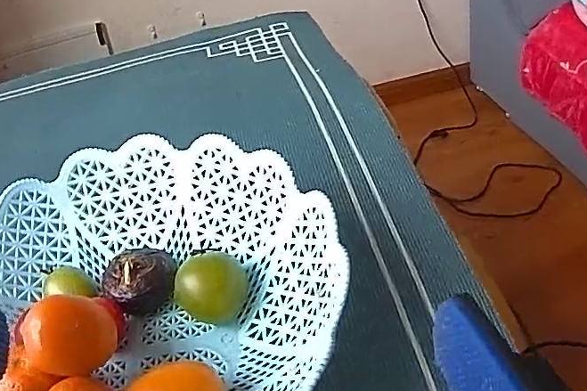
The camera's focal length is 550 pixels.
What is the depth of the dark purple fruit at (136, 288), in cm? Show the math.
Actual span ≈ 3.4 cm
Opposite edges: (133, 314), (142, 248)
Span in the image = √((142 - 133)² + (314 - 248)²) = 67 px
Depth = focal length × actual span / span in the image = 550 × 3.4 / 67 = 27.9 cm
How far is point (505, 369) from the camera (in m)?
0.081
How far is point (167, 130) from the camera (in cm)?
42.7
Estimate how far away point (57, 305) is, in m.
0.219
